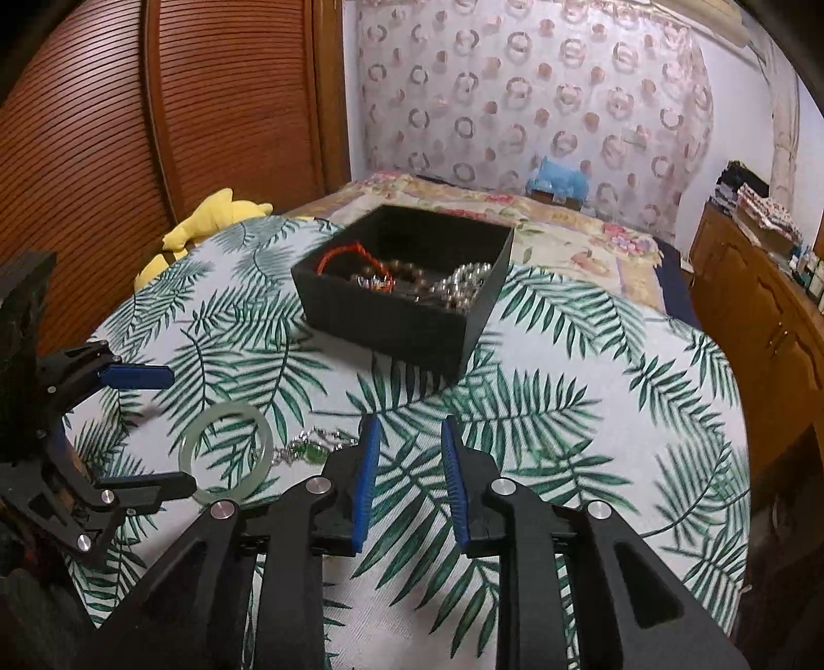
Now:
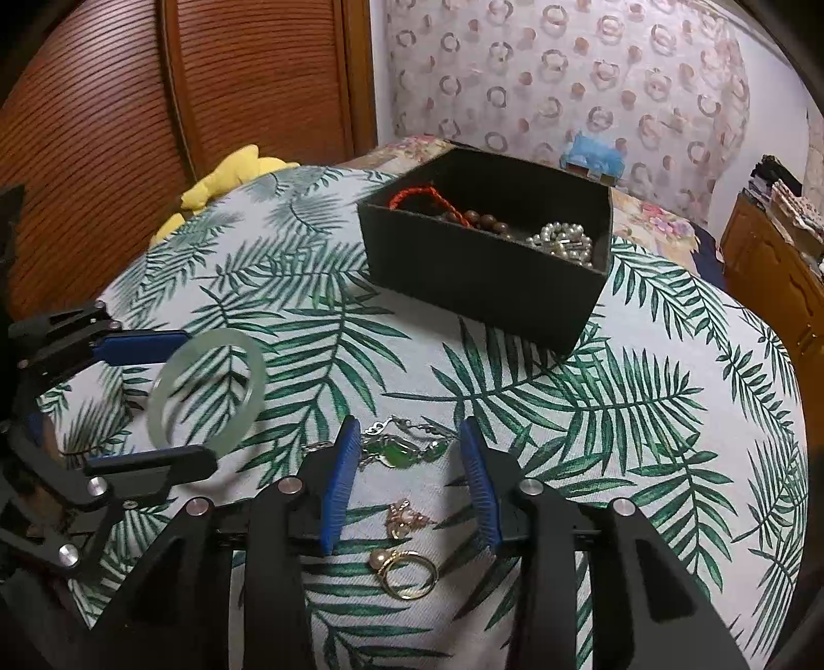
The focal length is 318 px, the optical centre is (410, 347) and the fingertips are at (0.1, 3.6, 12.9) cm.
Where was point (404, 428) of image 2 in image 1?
[321, 436]
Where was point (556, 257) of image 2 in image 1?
[436, 307]
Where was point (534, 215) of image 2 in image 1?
[452, 257]
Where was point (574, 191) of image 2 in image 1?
[482, 235]
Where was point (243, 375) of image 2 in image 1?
[213, 400]
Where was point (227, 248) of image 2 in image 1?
[201, 295]
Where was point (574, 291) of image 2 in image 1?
[452, 332]
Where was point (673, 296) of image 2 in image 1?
[583, 318]
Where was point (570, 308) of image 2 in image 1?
[450, 345]
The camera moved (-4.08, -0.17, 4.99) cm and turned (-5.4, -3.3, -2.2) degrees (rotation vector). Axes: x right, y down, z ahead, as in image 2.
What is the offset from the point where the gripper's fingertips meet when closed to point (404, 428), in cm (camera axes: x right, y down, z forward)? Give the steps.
Match in image 1: (321, 436)
Lens distortion: too large to triangulate
Estimated depth ≈ 13.6 cm
Right of the camera = (x - centre x) * depth / focal length = (404 - 410) * 13.6 / 318 = -0.3 cm
Down from the camera = (y - centre y) * depth / focal length = (428 - 347) * 13.6 / 318 = 3.5 cm
From the fingertips = (right, down, depth) - fingertips = (-0.3, 3.5, 13.6) - (0.1, 3.6, 12.9) = (-0.4, -0.1, 0.7) cm
Would closing now pinch that exact spot? maybe
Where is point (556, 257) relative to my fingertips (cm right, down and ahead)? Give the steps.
Match in image 1: (436, 307)
Lens distortion: too large to triangulate
Estimated depth ≈ 11.8 cm
Right of the camera ≈ 6.1 cm
Down from the camera ≈ -3.7 cm
From the fingertips = (right, down, depth) - fingertips = (6.1, -3.7, 11.8) - (0.1, 3.6, 12.9) = (6.0, -7.3, -1.1) cm
Would closing now pinch that exact spot? no
